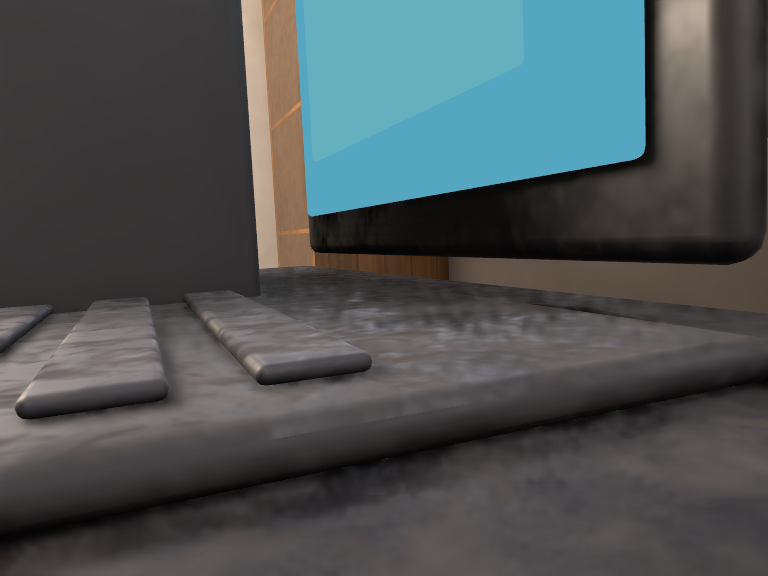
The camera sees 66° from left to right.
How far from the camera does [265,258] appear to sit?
3.08 m

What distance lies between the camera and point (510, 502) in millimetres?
190

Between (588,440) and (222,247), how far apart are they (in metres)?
0.51

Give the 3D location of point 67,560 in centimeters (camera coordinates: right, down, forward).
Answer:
(-9.1, 7.8, 16.8)

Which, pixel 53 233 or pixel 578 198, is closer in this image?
pixel 578 198

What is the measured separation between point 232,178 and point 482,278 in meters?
1.74

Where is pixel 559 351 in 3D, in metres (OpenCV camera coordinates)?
(0.090, 0.032, 0.299)

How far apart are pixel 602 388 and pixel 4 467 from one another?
0.23 m

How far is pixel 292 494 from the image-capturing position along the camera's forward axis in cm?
20.4

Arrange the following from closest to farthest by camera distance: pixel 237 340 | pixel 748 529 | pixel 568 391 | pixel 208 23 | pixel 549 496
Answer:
pixel 748 529 → pixel 549 496 → pixel 568 391 → pixel 237 340 → pixel 208 23

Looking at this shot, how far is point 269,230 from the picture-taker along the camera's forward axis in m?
3.08

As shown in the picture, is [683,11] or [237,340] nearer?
[237,340]

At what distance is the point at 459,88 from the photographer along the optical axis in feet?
1.80

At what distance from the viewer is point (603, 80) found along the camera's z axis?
0.39 meters

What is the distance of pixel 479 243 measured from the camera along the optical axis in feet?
1.91

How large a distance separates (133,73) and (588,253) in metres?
0.49

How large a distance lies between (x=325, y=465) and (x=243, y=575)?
2.45 inches

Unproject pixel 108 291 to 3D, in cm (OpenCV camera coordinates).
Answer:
(-29.0, 0.4, 61.7)

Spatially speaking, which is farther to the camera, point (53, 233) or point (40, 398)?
point (53, 233)

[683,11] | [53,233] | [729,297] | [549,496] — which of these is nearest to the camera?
[549,496]

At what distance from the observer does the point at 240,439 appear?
203 millimetres

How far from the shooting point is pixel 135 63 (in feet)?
2.01

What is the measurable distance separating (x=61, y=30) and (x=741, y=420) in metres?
0.66
